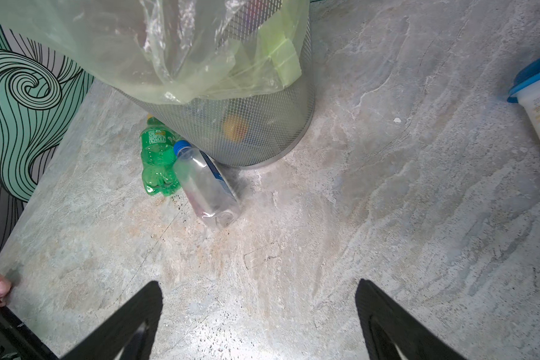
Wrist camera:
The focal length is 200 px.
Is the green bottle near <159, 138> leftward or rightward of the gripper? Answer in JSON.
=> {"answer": "left"}
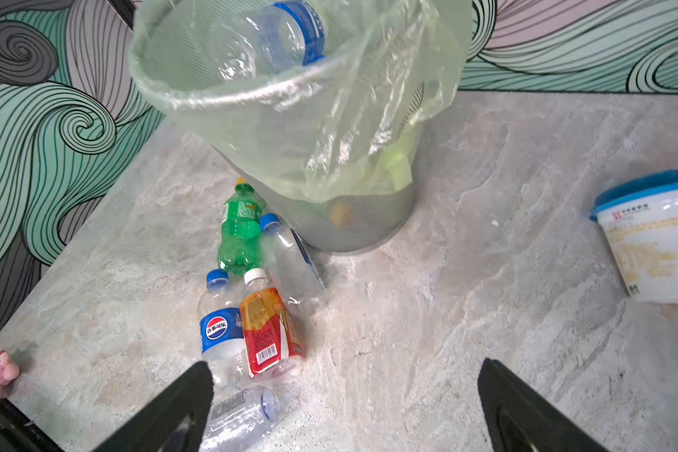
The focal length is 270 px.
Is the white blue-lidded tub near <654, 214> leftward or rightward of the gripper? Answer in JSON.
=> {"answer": "right"}
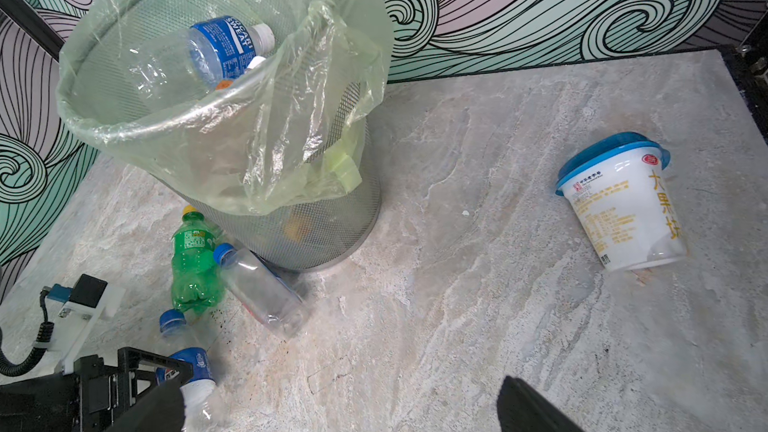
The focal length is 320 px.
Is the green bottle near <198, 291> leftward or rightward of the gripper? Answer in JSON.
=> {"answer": "left"}
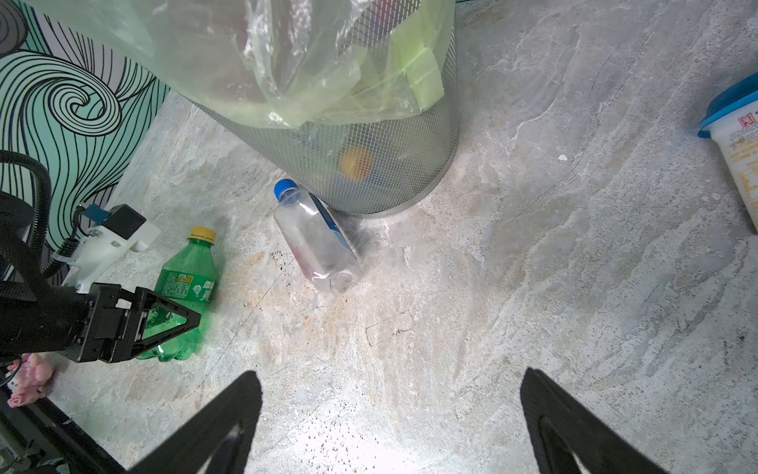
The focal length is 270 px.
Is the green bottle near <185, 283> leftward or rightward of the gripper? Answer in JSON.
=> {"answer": "left"}
